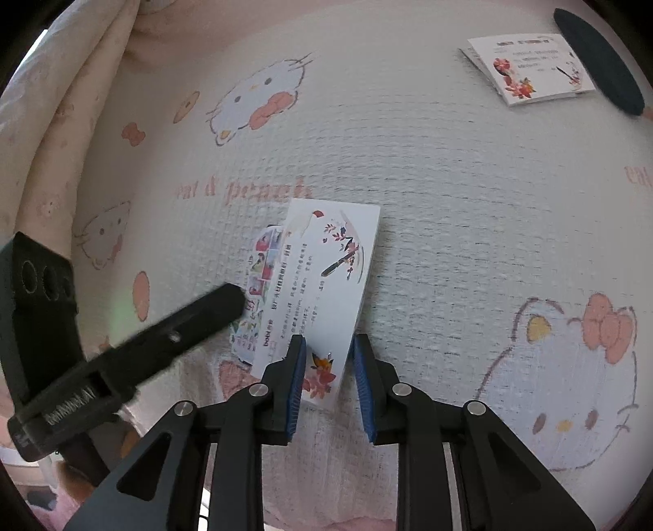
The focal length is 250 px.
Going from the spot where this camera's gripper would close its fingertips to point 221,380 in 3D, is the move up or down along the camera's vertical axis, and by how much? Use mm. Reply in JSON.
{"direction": "down", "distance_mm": 38}

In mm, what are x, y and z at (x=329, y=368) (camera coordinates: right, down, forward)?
(1, 46, 120)

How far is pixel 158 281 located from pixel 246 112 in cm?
18.8

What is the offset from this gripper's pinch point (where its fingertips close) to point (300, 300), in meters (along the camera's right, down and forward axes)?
(-0.015, -0.024, 0.002)

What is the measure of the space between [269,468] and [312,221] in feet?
0.541

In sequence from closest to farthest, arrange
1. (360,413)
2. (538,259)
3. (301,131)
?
(538,259) → (360,413) → (301,131)

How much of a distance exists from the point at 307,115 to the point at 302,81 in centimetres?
5.2

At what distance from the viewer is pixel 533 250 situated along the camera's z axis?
0.087m

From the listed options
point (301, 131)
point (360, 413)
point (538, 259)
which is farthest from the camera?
point (301, 131)

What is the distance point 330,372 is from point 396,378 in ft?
0.139

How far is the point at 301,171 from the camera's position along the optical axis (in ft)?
0.494

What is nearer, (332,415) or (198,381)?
(332,415)

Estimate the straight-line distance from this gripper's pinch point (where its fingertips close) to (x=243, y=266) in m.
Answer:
0.077

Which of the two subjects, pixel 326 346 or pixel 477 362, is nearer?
pixel 477 362

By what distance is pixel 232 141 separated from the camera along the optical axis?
0.192 metres

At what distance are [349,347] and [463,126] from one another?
0.136 m

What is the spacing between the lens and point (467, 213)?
0.341ft

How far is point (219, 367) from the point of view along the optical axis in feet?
0.525

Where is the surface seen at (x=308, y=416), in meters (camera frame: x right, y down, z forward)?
(-0.010, 0.079, 0.125)

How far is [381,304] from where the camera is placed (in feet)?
0.386

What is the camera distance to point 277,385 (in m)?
0.081

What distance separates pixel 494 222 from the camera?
97 mm

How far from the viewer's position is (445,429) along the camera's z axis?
61 mm

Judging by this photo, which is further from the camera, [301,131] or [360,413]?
[301,131]

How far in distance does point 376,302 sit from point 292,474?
0.124m

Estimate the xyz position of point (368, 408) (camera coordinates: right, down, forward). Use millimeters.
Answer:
(14, 44, 74)

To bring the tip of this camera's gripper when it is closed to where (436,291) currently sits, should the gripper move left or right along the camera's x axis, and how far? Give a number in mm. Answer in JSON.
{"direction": "right", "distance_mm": 49}
